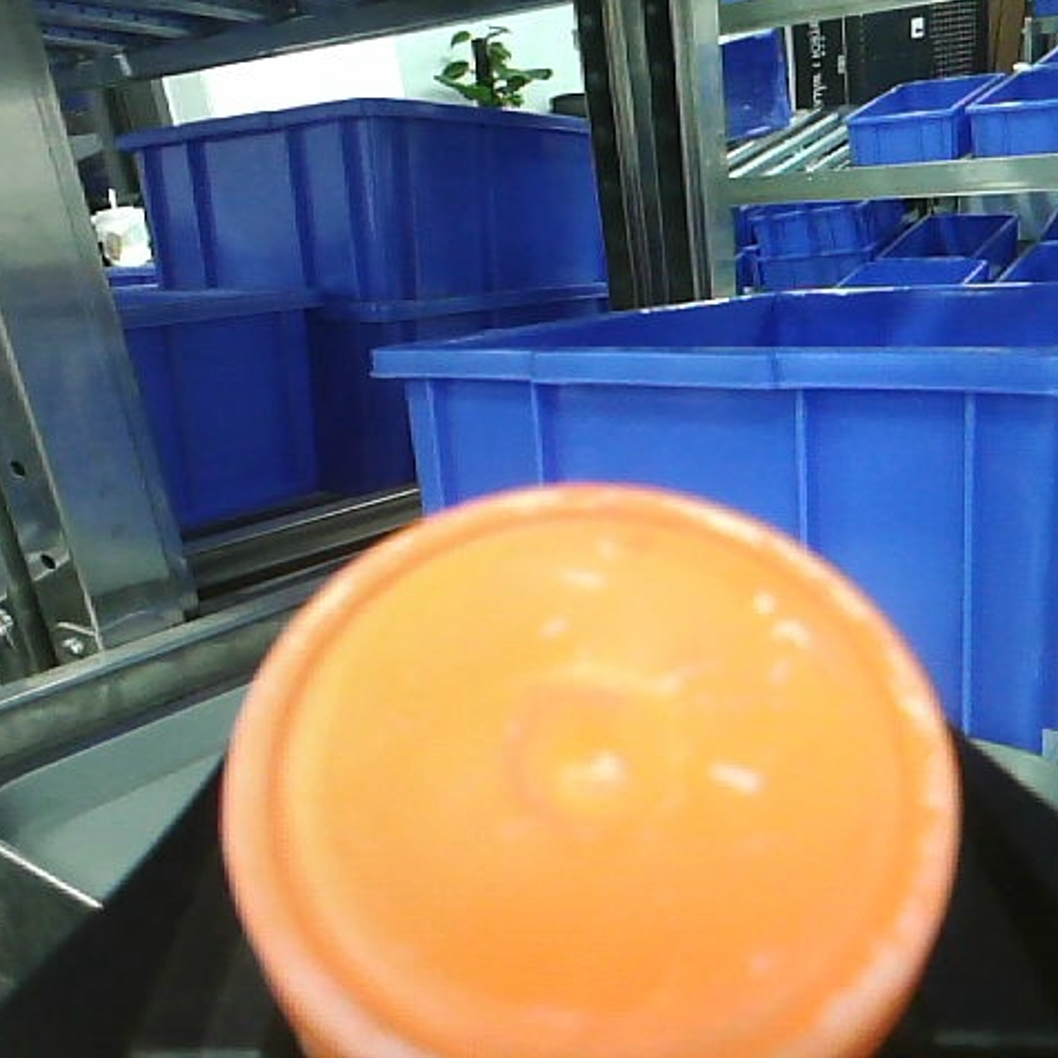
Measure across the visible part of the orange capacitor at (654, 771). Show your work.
Physical size ≈ 5.6 cm
Edges: (227, 771), (956, 771)
Size in pixels = 956 − 227 = 729 px
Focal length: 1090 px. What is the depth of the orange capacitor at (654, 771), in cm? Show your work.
Distance from the camera = focal length × physical size ÷ size in pixels = 1090 × 5.6 ÷ 729 = 8.4 cm
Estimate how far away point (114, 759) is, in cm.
49.7
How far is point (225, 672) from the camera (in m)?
0.578
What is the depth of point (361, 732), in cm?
8.4
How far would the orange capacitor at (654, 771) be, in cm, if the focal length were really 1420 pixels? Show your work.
Distance from the camera = focal length × physical size ÷ size in pixels = 1420 × 5.6 ÷ 729 = 10.9 cm
